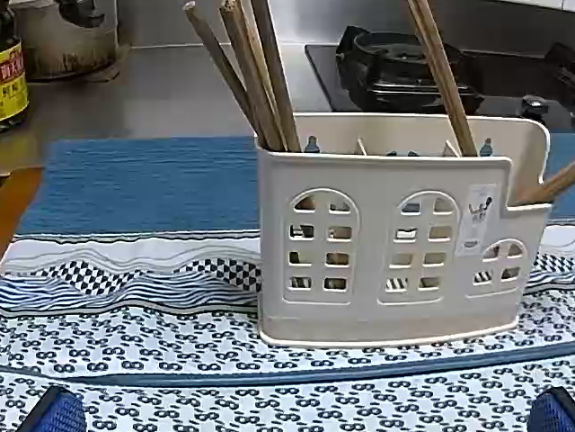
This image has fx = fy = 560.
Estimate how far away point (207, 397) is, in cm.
33.3
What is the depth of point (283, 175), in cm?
30.2
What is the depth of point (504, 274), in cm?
36.2
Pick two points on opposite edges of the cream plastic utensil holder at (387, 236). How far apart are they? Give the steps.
Physical span: about 15.5 cm
Opposite edges: (404, 114), (404, 343)
Span in the image = 343 - 114 = 229 px
